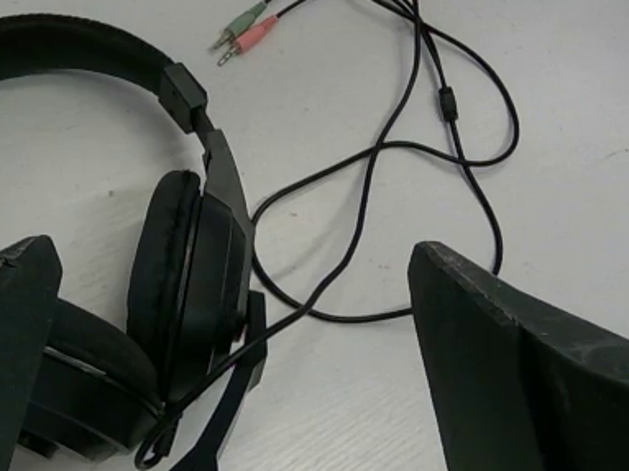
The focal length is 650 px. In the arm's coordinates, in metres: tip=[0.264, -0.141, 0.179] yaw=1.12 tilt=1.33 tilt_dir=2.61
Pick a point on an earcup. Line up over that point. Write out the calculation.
Earcup: pixel (173, 204)
Going straight down, the gripper lands at: (160, 333)
Error right in the image ≈ 0.002 m
Error up in the image ≈ 0.053 m
Image right, in the arm's axes = (cos(yaw), sin(yaw)) = (cos(1.12), sin(1.12)) = (0.436, 0.900)
Image up, in the arm's axes = (-sin(yaw), cos(yaw)) = (-0.900, 0.436)
Move = error right × image right + error up × image up = 0.002 × (0.436, 0.900) + 0.053 × (-0.900, 0.436) = (-0.047, 0.025) m
New position = tip + move = (0.264, -0.141) + (-0.047, 0.025) = (0.217, -0.116) m
Distance to move = √((-0.047)² + 0.025²) = 0.053 m
Lined up before moving (within 0.02 m)? 0.053 ≥ 0.02, so no
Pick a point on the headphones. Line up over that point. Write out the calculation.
Headphones: pixel (107, 381)
Going straight down, the gripper lands at: (160, 333)
Error right in the image ≈ -0.018 m
Error up in the image ≈ -0.019 m
Image right, in the arm's axes = (cos(yaw), sin(yaw)) = (cos(1.12), sin(1.12)) = (0.436, 0.900)
Image up, in the arm's axes = (-sin(yaw), cos(yaw)) = (-0.900, 0.436)
Move = error right × image right + error up × image up = -0.018 × (0.436, 0.900) + (-0.019) × (-0.900, 0.436) = (0.009, -0.024) m
New position = tip + move = (0.264, -0.141) + (0.009, -0.024) = (0.273, -0.165) m
Distance to move = √(0.009² + (-0.024)²) = 0.026 m
Lined up before moving (within 0.02 m)? 0.026 ≥ 0.02, so no
